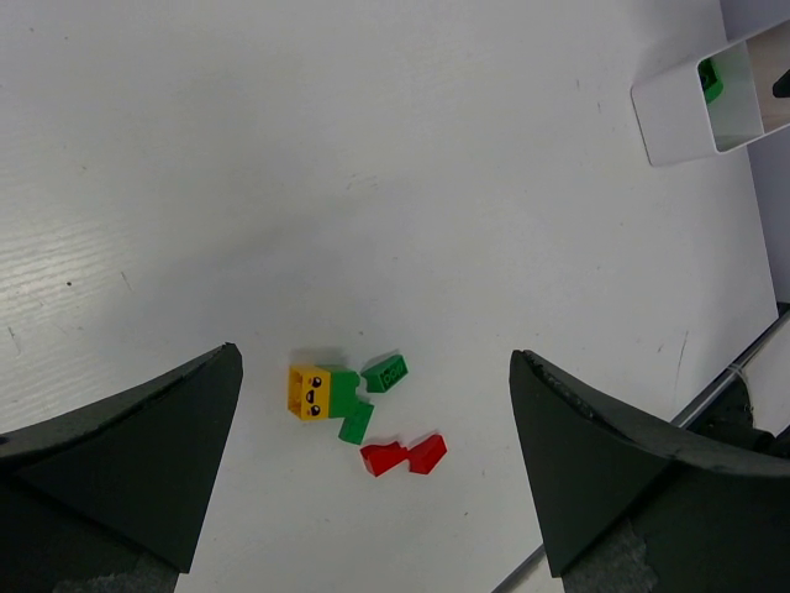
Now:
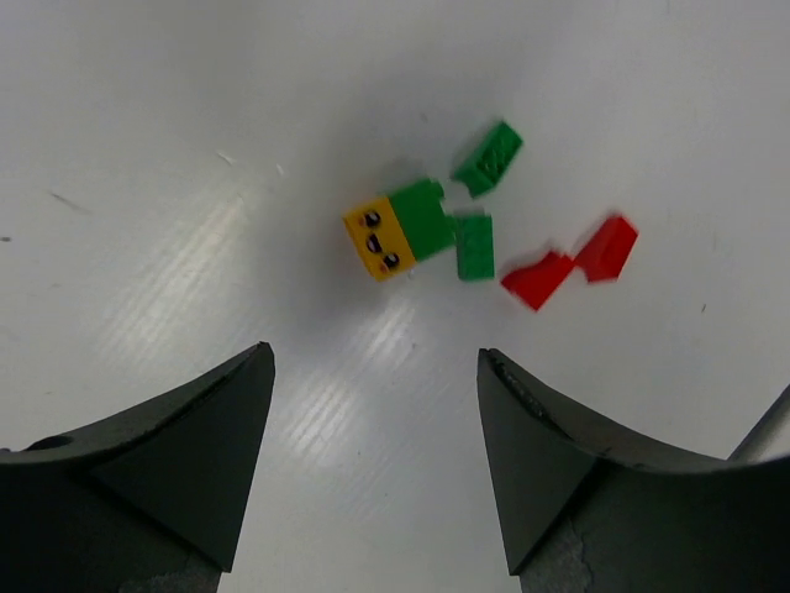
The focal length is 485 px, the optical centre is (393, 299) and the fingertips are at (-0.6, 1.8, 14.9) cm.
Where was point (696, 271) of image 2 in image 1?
[470, 487]
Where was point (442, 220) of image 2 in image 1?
[353, 398]
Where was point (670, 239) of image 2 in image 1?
[462, 461]
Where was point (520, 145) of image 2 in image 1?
[405, 373]
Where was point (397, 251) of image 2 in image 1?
[320, 406]
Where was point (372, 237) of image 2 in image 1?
[311, 392]
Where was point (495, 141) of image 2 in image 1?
[394, 365]
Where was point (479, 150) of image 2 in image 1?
[382, 365]
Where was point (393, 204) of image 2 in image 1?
[331, 378]
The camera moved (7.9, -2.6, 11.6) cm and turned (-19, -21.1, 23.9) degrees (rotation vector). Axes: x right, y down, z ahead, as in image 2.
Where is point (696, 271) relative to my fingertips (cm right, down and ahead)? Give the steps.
Same point in image 1: (470, 487)
Lens distortion: small, but the shift is too small to rely on once the turn is undone
Estimated depth ≈ 26.8 cm
Right of the camera ≈ 17.0 cm
Down from the camera ≈ -1.6 cm
Offset = (right, down, depth) - fingertips = (17.0, -1.6, 26.8) - (-0.6, 1.8, 14.9) = (17.6, -3.4, 11.9) cm
Would the fingertips close on that exact spot? no
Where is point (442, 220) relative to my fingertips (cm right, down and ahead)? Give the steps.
Same point in image 1: (353, 398)
Lens distortion: small
Corrected for the turn = (353, 398) rotated by (19, 21.1, -23.9) degrees = (543, 208)
Parallax in x = 543 - 442 = 101 px
Pixels from centre = 543 - 393 = 150 px
Depth = (focal length · move right - pixels from centre · move ahead) / parallax = (485 · 7.9 - 150 · 11.6) / 101 = (3831.5 - 1740) / 101 = 2091.5 / 101 = 20.7 cm
Right of the camera = (x - centre x) · depth / focal length = (442 - 393) · 20.7 / 485 = 2.1 cm
Down from the camera = (y - centre y) · depth / focal length = (220 - 299) · 20.7 / 485 = -3.4 cm
Offset = (right, down, depth) - fingertips = (2.1, -3.4, 20.7) - (-0.6, 1.8, 14.9) = (2.7, -5.2, 5.8) cm
Would the fingertips close on that exact spot? no
